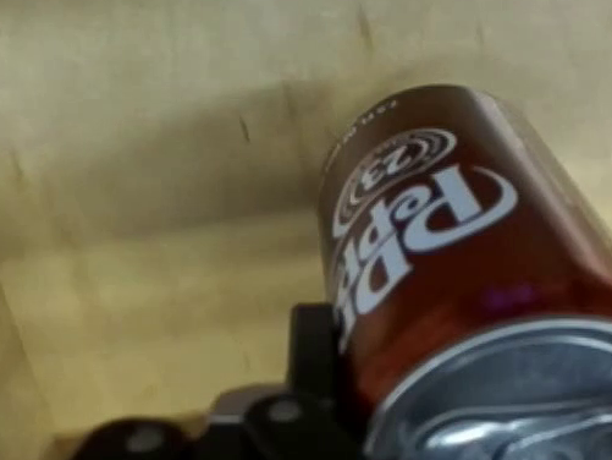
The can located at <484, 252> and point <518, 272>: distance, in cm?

0.7 centimeters

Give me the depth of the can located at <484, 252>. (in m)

0.133 meters

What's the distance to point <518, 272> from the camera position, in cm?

12.8 centimeters

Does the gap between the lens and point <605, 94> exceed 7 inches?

yes

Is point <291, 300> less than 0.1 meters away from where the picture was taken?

no

